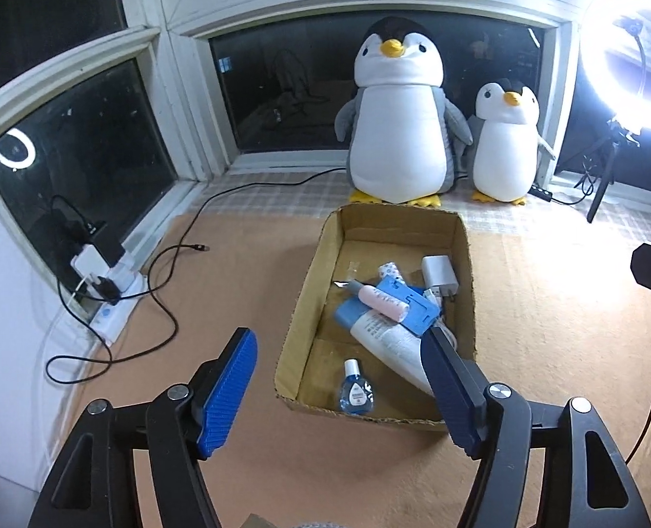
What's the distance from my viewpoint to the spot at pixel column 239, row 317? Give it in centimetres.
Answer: 36.6 cm.
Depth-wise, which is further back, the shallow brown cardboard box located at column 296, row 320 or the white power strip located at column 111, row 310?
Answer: The white power strip.
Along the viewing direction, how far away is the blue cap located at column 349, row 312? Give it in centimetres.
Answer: 31.5 cm.
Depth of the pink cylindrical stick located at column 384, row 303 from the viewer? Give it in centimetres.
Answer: 29.7 cm.
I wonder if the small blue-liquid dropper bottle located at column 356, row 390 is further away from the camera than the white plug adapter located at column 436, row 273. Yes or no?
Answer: No.
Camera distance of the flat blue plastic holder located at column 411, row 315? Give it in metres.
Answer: 0.297 m.
